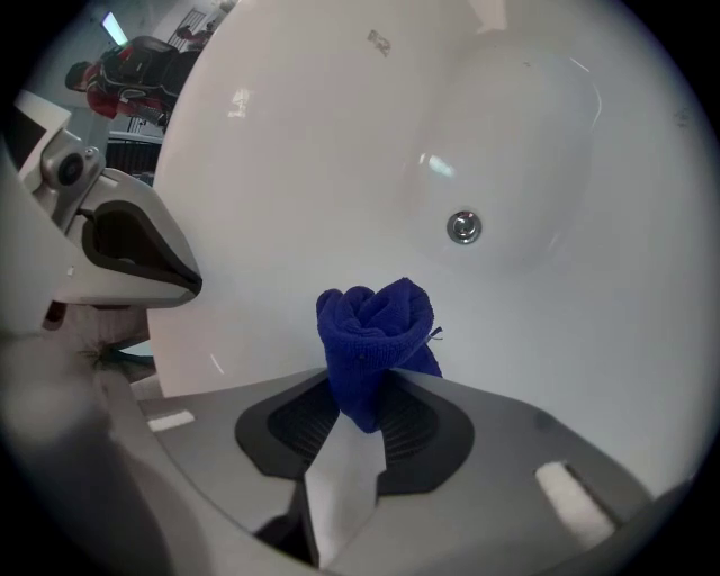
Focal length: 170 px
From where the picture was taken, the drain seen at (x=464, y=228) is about 305 mm away.
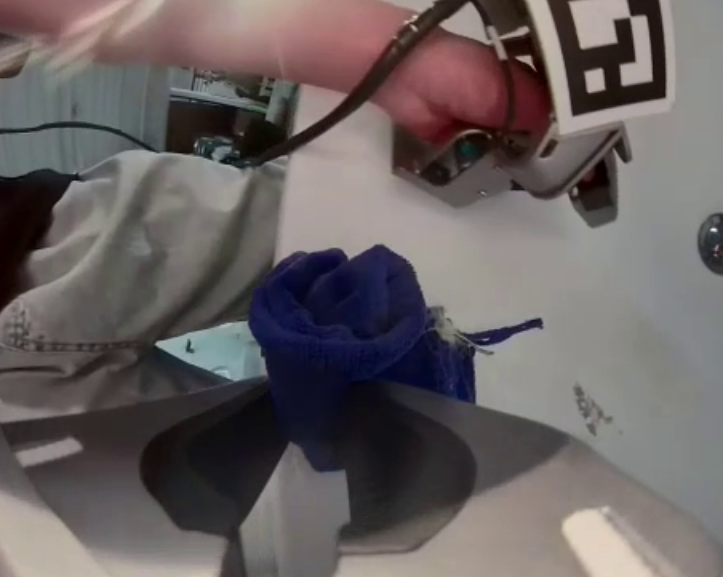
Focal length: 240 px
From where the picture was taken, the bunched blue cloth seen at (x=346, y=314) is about 88 mm away.
